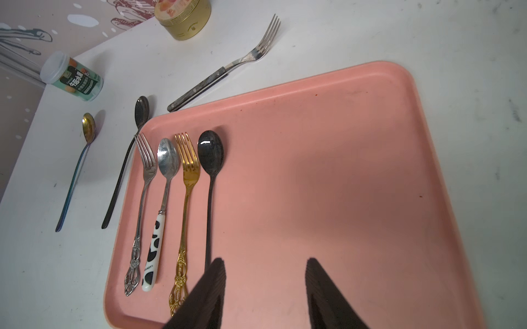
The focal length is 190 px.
Euclidean distance to the black spoon at (141, 104) from fingertips (mm) = 340
lateral and vertical fingertip move to the silver filigree fork at (132, 277) (mm; positive means right and down) = -174, 146
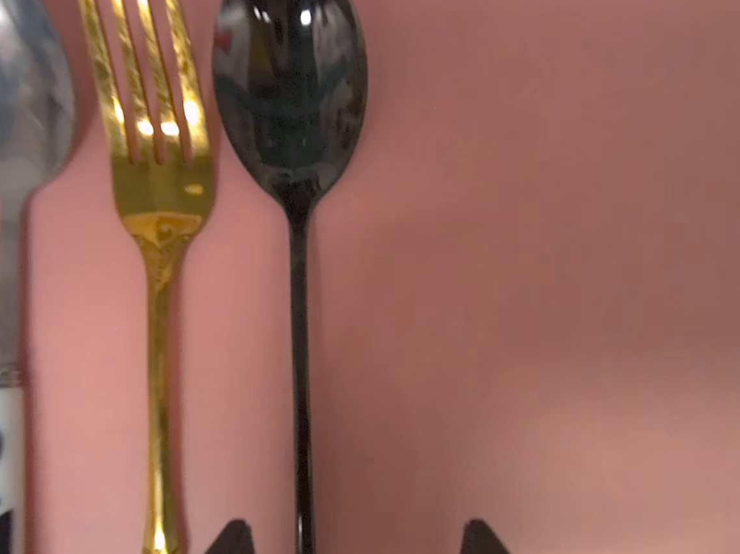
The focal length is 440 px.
Euclidean distance to the glossy black metal spoon from fingertips (mm) = 107
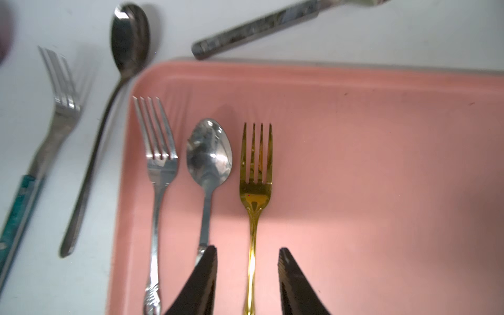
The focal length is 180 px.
Euclidean distance to the gold fork at (254, 192) from fingertips (mm) = 55
